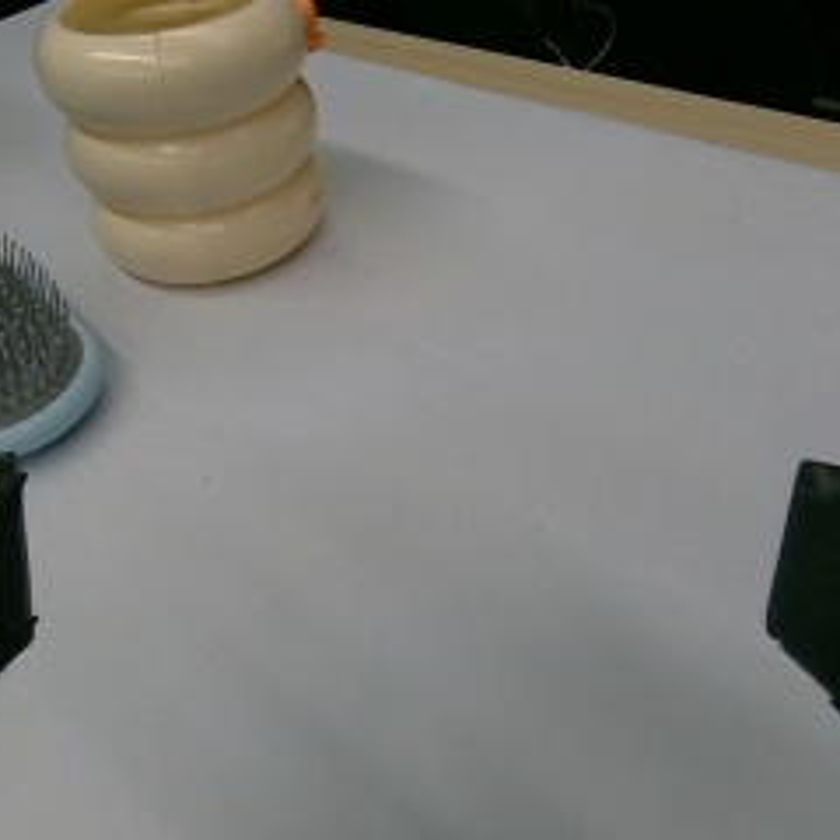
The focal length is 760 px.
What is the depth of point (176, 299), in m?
0.316
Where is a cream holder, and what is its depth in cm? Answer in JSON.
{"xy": [169, 75], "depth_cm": 25.4}
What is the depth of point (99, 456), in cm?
25.7
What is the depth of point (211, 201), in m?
0.287
